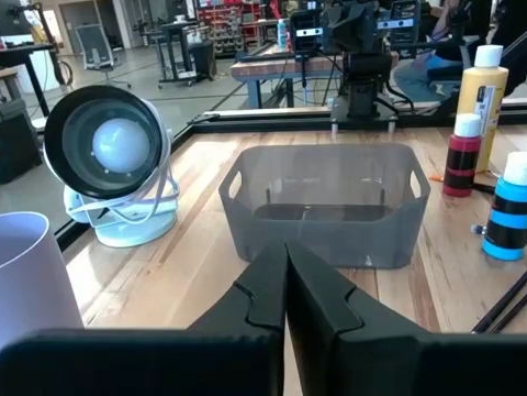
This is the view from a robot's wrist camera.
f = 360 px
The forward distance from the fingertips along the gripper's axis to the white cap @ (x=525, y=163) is 7.7 in.
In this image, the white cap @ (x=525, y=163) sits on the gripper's right.
